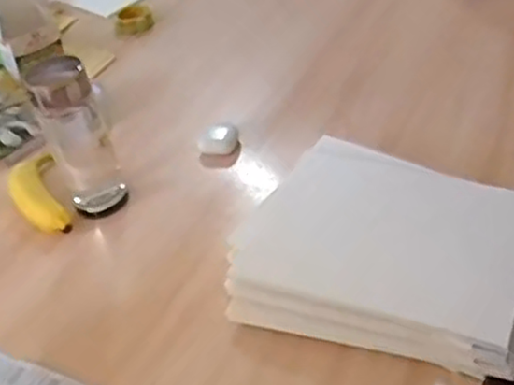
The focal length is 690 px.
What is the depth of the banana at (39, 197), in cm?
82.9
